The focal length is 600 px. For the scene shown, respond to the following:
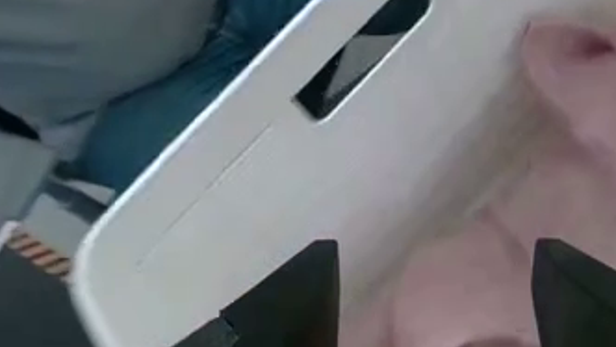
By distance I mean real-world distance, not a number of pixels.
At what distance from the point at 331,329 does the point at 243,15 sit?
0.889 metres

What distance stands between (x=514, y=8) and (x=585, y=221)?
0.113 metres

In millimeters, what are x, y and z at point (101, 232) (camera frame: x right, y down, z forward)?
(-71, 21, 218)

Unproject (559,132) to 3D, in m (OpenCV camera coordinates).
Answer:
(0.140, -0.023, 0.321)

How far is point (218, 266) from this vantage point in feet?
0.808

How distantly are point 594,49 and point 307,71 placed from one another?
0.176 meters

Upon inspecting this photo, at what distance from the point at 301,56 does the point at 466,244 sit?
0.141 meters

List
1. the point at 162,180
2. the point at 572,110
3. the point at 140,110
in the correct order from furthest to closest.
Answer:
the point at 140,110 → the point at 572,110 → the point at 162,180

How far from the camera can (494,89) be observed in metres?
0.318

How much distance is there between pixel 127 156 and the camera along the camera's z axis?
938 millimetres

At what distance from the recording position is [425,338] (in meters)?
0.249

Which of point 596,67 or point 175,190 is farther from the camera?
point 596,67

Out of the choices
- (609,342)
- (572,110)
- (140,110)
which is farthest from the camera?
(140,110)

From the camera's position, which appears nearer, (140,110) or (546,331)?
(546,331)

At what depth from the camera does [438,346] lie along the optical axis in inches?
9.52

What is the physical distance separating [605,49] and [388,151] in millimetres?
137

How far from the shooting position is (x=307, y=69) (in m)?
0.232

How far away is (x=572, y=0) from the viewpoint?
1.023 ft

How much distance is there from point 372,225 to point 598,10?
173 millimetres

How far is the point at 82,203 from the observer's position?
102.5 centimetres

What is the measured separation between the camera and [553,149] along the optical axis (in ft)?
1.009

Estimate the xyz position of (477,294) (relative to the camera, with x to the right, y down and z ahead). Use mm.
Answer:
(78, 55, 267)

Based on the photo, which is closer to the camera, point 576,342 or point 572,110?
point 576,342
